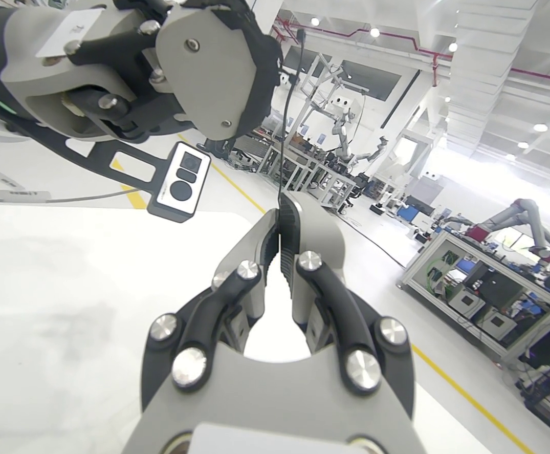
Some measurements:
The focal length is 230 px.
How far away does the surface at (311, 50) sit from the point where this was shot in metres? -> 6.05
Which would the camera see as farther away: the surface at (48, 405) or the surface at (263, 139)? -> surface at (263, 139)
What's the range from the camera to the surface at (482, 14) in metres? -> 2.95
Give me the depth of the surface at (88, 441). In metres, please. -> 0.22
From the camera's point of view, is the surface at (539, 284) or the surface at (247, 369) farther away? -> surface at (539, 284)
